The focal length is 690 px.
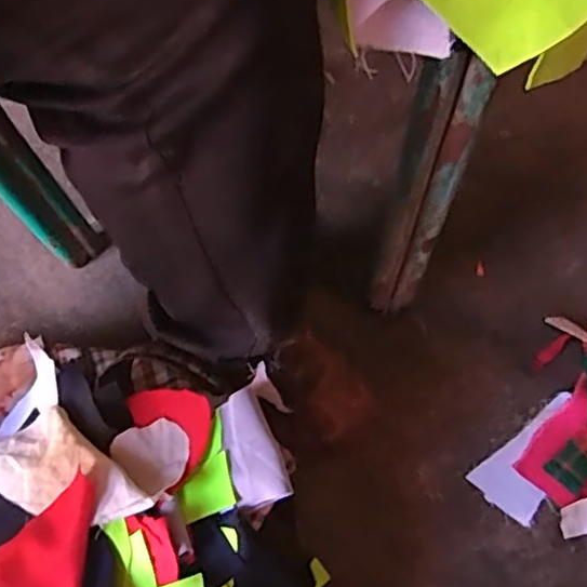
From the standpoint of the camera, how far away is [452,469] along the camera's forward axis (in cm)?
61.0

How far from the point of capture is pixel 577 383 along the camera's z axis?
2.063ft

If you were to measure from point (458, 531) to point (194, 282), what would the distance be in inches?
14.19

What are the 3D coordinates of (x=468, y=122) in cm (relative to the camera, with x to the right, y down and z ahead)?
(10.0, -9.8, 41.4)

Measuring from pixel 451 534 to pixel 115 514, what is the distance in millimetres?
291

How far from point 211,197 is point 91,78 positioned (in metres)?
0.074

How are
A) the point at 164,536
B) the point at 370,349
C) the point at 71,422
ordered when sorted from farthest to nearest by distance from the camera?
the point at 370,349 → the point at 71,422 → the point at 164,536

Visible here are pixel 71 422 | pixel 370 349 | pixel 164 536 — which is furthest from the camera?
pixel 370 349

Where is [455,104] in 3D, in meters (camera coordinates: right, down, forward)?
(0.090, -0.105, 0.402)

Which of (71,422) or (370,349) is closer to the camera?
(71,422)

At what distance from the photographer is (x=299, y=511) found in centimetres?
57.8

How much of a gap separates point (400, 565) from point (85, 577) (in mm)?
261

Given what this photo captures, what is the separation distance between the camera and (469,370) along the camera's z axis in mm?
635

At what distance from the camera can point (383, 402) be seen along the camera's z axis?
0.604 m

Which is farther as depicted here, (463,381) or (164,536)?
(463,381)

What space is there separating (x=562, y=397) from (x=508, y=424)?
5.3 centimetres

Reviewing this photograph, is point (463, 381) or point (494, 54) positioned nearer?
point (494, 54)

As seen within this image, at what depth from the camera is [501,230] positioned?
0.662m

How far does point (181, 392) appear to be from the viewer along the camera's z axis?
52.9 centimetres

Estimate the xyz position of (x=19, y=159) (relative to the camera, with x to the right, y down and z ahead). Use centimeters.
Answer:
(-20.7, -10.0, 51.9)

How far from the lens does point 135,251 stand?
1.216 ft

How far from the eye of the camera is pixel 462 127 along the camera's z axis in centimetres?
41.8

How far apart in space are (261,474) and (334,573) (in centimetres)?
15.1
